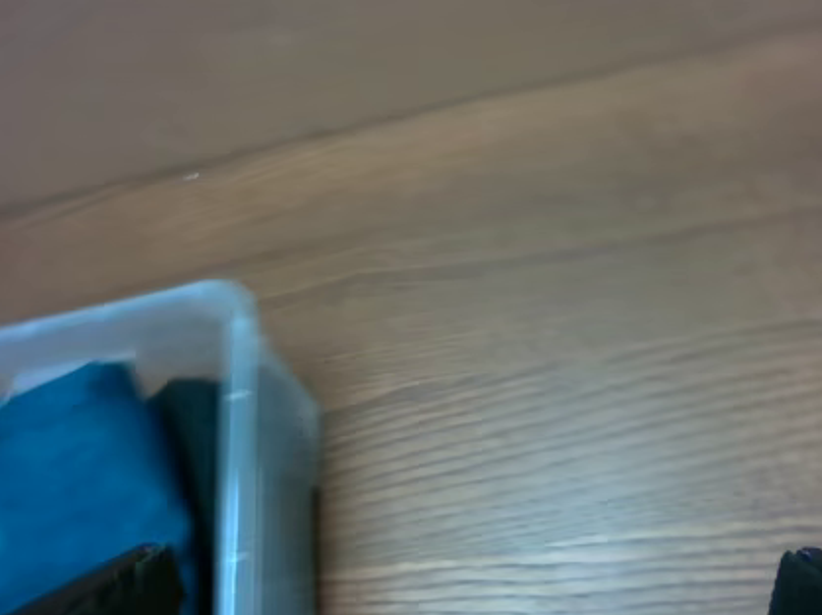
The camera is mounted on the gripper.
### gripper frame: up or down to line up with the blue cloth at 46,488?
Down.

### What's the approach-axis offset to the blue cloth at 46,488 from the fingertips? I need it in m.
0.205 metres.

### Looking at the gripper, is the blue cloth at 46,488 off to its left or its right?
Left.

